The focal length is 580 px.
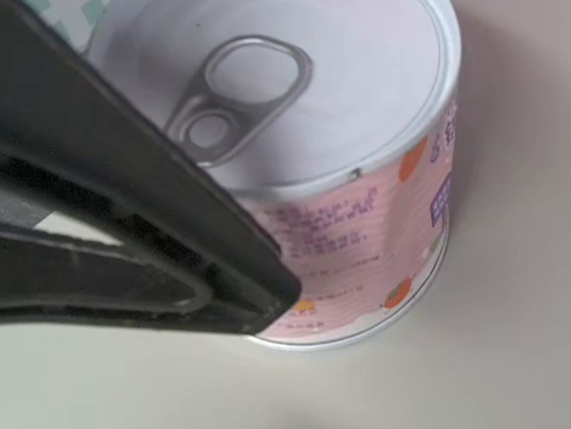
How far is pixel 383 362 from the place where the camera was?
146 mm

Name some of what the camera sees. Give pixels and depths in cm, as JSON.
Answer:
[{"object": "pink can", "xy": [289, 73], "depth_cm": 11.9}]

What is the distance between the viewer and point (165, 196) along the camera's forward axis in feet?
0.267

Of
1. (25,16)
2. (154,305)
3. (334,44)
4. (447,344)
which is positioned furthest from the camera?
(447,344)

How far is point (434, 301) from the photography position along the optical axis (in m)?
0.151

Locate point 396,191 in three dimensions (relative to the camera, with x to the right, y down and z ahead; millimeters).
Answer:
(22, -4, 112)

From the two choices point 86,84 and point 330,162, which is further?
point 330,162

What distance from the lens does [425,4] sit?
121 mm

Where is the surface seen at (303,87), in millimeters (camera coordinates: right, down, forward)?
(5, -23, 115)

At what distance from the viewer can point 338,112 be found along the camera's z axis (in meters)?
0.111

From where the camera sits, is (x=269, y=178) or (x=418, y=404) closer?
(x=269, y=178)

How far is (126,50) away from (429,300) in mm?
89

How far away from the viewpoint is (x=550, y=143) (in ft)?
0.557

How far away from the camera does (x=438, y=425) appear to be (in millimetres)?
134

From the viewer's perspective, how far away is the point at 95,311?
10.2 centimetres

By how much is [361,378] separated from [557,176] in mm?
82

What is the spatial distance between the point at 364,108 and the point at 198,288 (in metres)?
0.043
